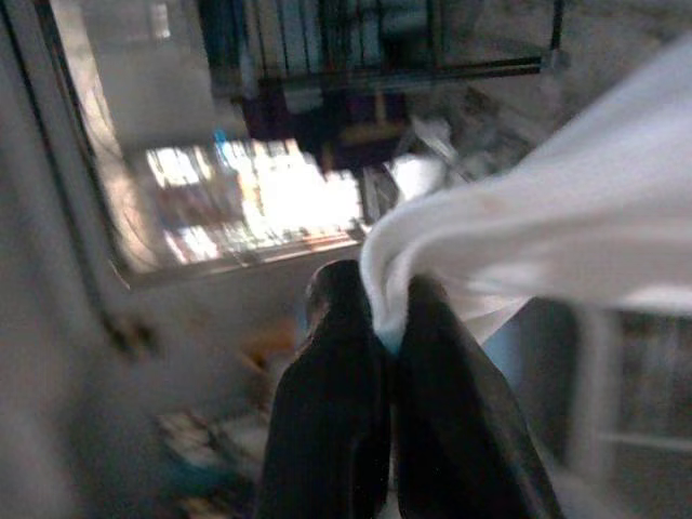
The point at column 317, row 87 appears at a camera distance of 111.5 centimeters.
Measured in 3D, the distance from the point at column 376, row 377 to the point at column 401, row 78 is 110.6 centimeters.
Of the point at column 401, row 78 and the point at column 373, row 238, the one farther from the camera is the point at column 401, row 78.
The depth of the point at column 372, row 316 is 7.0 centimeters.
